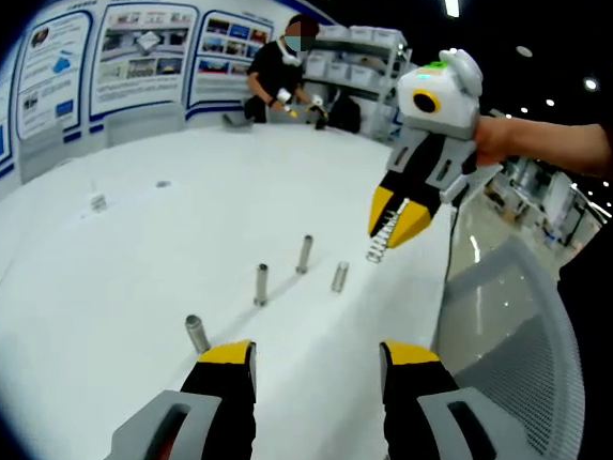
sensor-to-point (281, 289) distance (cm) ... 27.9
point (164, 80)/point (365, 260) farther from lens ... point (164, 80)
depth diff point (168, 172) - point (126, 296) (cm) ... 29.8
foreground pick, point (310, 324) vs point (171, 396) ... point (171, 396)
d(point (171, 396), point (126, 296)) (cm) ... 23.5
true distance point (310, 324) to point (164, 80) (cm) ... 227.8
